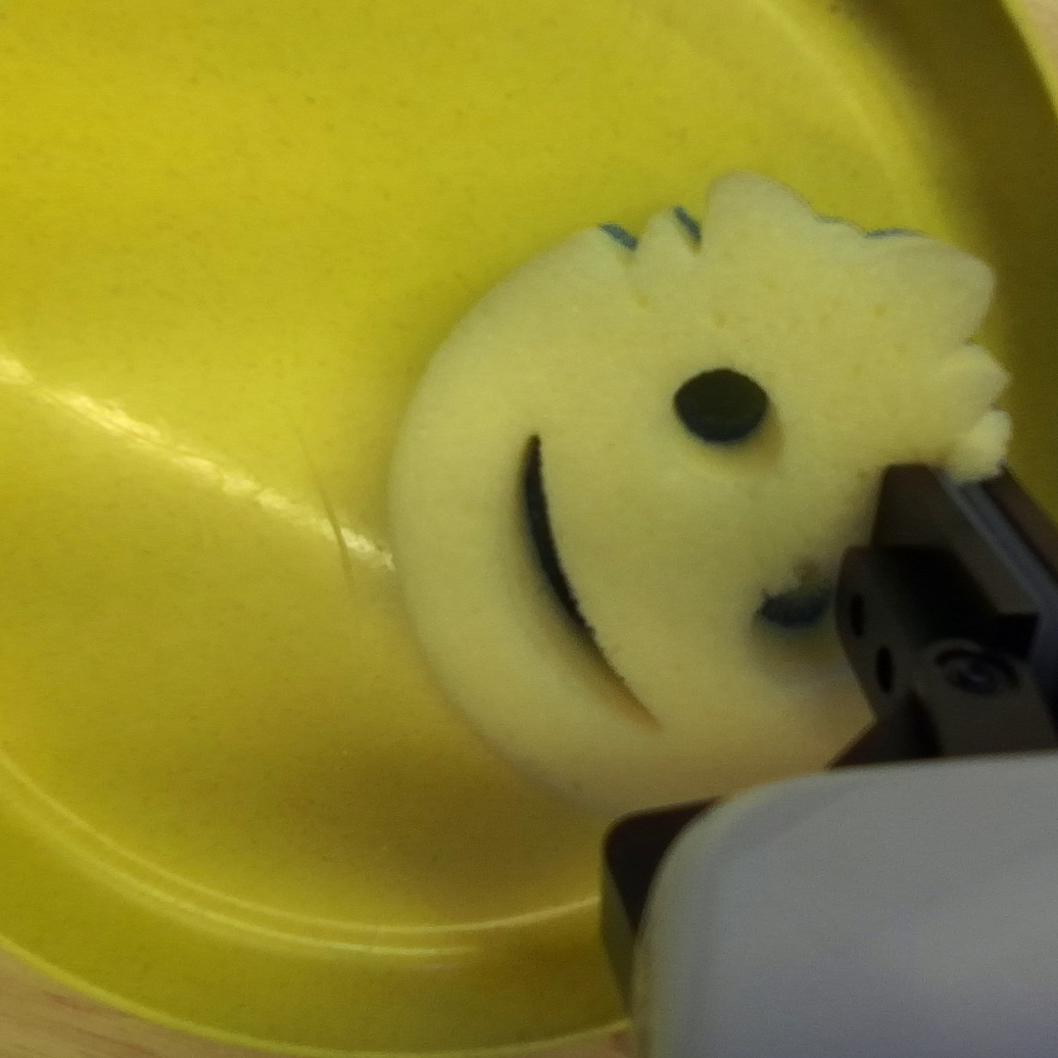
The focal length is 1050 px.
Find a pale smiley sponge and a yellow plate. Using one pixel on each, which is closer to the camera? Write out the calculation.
Pale smiley sponge: at (646, 509), depth ≈ 16.7 cm
Yellow plate: at (95, 587), depth ≈ 20.7 cm
Compare the depths: 16.7 < 20.7
Answer: pale smiley sponge
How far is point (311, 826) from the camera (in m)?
0.225
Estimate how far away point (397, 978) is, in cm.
22.9
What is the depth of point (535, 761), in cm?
18.3
